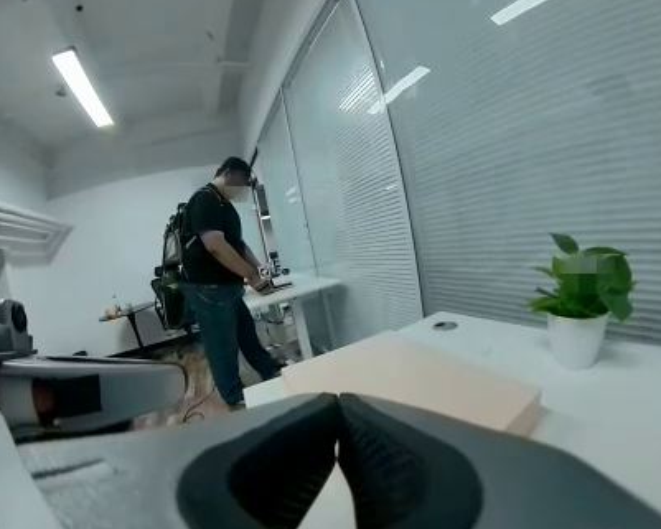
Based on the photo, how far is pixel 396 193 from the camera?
3.281 ft

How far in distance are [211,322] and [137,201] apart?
296.0 centimetres

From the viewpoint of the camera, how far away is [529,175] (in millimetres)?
522

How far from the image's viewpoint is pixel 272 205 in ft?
9.072

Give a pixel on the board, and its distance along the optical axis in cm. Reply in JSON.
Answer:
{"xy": [429, 383], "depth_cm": 30.3}

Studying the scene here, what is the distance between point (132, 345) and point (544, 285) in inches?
179.59

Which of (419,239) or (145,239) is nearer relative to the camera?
(419,239)

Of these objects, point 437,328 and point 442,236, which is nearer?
point 437,328

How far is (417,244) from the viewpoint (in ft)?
3.142

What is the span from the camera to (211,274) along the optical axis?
1453 millimetres

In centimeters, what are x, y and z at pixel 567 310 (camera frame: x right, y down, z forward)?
(37.5, 7.1, 29.7)

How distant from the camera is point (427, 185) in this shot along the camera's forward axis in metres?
0.844

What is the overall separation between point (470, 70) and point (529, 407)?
0.850 meters

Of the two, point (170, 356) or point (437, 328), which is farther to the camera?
point (170, 356)

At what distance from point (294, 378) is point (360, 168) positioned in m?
1.066

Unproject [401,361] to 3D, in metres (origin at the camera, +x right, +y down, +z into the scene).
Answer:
(0.115, 0.158, 0.379)

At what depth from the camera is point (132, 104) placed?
261.8 centimetres

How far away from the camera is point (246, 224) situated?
12.569ft
